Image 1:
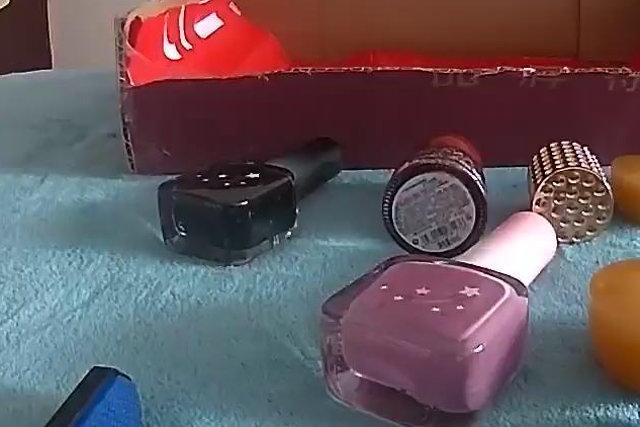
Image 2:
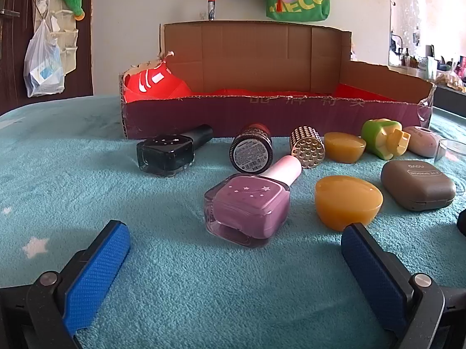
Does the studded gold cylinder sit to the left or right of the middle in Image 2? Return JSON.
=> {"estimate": "right"}
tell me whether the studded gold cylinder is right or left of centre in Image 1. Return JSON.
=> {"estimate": "right"}
